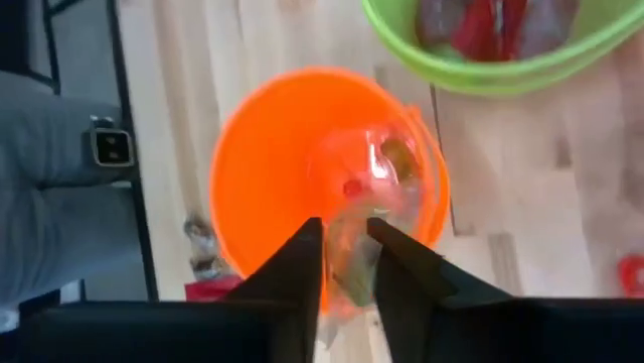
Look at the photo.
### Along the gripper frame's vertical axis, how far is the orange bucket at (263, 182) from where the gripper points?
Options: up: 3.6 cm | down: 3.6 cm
down: 3.6 cm

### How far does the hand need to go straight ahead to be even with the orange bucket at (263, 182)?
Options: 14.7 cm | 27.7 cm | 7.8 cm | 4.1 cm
14.7 cm

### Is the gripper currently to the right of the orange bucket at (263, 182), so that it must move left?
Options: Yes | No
Yes

